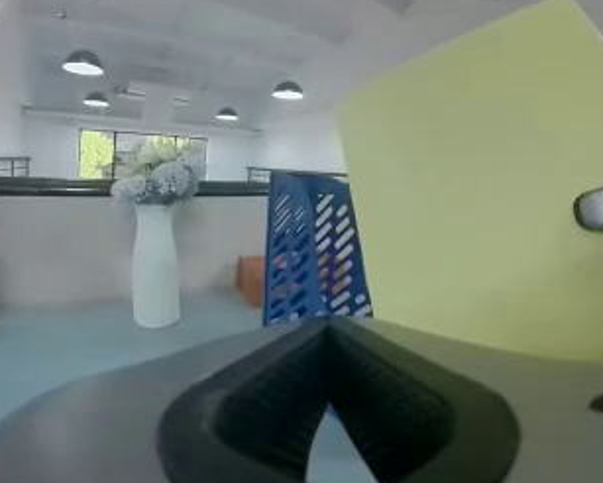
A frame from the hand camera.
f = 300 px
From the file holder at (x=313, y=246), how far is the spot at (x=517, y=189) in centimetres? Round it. 24 cm
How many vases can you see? There is one vase.
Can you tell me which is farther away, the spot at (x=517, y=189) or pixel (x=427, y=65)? pixel (x=427, y=65)
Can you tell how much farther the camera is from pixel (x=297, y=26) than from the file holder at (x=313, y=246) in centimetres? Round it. 330 cm
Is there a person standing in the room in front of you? No, nobody can be seen in the room.
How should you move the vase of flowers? Grip its body gently and keep it upright.
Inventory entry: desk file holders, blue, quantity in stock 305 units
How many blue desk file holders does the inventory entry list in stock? The entry lists 305 units in stock.
